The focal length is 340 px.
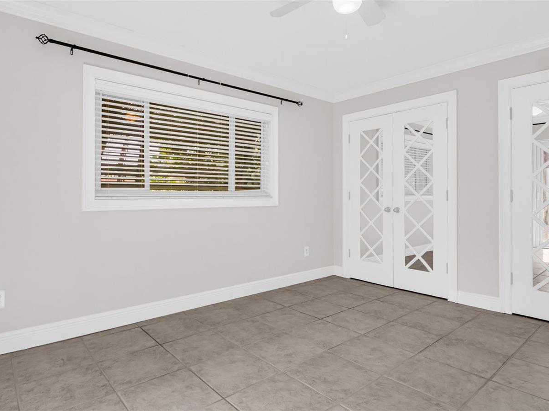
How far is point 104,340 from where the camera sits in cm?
258

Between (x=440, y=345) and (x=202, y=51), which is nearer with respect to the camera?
(x=440, y=345)

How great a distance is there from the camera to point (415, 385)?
2.02 metres

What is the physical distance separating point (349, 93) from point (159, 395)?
158 inches

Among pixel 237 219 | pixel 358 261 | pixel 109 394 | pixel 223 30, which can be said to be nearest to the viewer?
pixel 109 394

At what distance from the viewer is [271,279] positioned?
4.05m

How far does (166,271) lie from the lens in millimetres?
3184

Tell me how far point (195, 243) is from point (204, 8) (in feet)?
6.77

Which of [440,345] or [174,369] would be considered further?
[440,345]

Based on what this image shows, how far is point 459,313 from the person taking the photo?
3273 millimetres

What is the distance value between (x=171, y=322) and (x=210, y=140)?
184 centimetres

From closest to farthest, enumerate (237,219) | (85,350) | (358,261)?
1. (85,350)
2. (237,219)
3. (358,261)

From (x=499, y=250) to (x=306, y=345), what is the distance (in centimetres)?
213

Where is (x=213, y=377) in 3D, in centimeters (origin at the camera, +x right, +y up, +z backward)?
(-38, -105, -207)

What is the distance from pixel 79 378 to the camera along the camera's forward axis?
6.67 ft

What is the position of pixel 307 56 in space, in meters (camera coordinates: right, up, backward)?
(0.33, 1.50, -3.45)

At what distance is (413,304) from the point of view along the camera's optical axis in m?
3.54

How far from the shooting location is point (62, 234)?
2592 millimetres

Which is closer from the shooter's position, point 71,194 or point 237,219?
point 71,194

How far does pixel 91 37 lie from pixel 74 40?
14 cm

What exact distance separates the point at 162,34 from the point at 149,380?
2.70 meters

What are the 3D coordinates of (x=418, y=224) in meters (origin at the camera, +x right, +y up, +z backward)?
(1.61, -0.21, -3.90)

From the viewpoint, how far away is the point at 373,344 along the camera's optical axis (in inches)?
101
